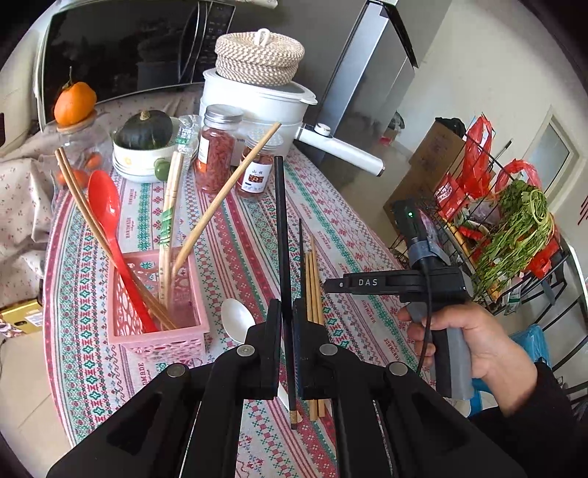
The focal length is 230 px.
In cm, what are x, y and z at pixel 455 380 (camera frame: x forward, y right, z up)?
(15.0, 16.9, -13.3)

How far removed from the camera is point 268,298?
11.33 inches

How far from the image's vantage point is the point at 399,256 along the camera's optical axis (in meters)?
0.540

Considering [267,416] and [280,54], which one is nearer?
[267,416]

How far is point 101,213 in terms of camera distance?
0.127 meters

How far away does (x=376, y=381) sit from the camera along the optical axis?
6.4 cm

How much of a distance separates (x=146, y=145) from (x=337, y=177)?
0.791 m

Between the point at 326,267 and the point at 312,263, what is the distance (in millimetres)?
26

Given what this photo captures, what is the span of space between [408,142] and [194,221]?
289.6 centimetres

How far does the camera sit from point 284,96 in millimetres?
323

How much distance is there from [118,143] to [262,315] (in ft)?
1.219

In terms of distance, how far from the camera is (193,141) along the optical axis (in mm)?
141

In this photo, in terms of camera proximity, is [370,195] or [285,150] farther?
[370,195]

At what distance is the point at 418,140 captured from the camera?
7.281 feet

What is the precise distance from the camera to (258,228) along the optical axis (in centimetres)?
36.3

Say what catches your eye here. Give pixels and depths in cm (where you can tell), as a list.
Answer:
- pink basket (158, 336): 12.7 cm
- black chopstick (282, 228)
- woven lid (260, 51)
- microwave (125, 48)
- white spoon (237, 318): 24.8 cm
- green squash (147, 140): 29.0 cm

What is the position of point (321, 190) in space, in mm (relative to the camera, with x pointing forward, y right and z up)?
(496, 78, 131)
